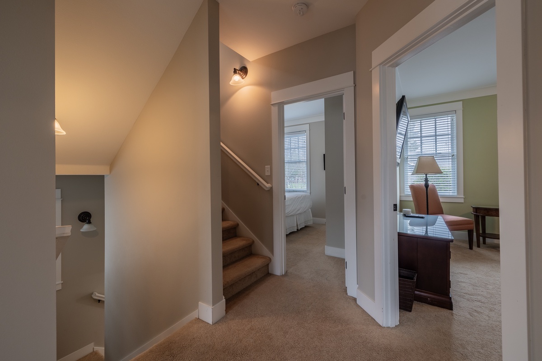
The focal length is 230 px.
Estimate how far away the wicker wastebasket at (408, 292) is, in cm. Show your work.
Edge pixels: (407, 269), (407, 311)
Real size across the view ≈ 35.4 cm
Size in the image = 311 − 269 = 42 px
Depth = focal length × real size ÷ size in the image = 230 × 35.4 ÷ 42 = 193.9 cm
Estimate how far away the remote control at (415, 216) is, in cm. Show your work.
Edge pixels: (403, 215), (425, 216)
Real size across the view ≈ 29.2 cm
Size in the image = √((425 − 403)² + (216 − 215)²) = 22 px
Depth = focal length × real size ÷ size in the image = 230 × 29.2 ÷ 22 = 305.3 cm
